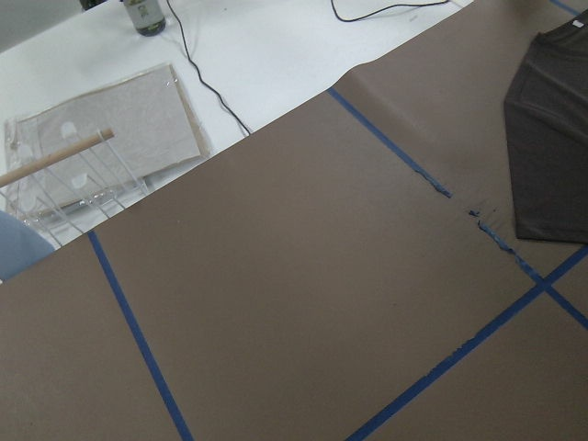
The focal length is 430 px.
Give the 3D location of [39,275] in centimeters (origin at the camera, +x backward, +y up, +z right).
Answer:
(-55.3, -6.8, -33.1)

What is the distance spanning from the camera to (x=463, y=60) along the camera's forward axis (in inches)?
25.78

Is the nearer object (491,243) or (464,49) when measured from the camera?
(491,243)

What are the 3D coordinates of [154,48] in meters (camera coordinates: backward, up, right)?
(-0.923, 0.378, -0.302)

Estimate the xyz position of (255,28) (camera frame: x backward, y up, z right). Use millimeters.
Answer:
(-923, 421, -83)

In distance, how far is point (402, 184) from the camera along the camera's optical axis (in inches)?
21.92

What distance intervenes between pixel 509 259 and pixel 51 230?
0.67 metres

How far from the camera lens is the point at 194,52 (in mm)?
903

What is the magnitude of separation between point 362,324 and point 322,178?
204mm

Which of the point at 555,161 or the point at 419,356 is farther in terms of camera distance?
the point at 555,161

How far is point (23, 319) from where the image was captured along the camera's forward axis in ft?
1.72

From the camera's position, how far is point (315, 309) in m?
0.49

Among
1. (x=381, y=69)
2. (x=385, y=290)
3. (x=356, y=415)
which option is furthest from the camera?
(x=381, y=69)

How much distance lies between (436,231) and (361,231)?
0.09 metres

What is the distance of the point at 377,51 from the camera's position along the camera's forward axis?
84.3 cm

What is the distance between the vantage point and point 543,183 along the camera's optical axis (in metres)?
0.53

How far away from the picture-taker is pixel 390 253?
0.51 metres

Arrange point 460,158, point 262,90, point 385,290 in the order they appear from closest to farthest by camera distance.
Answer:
point 385,290 < point 460,158 < point 262,90

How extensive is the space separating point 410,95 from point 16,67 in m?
0.86

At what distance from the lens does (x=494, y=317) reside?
1.512 feet

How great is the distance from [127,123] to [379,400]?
0.66 metres

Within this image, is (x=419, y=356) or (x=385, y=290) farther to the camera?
(x=385, y=290)

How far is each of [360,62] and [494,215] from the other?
1.481ft
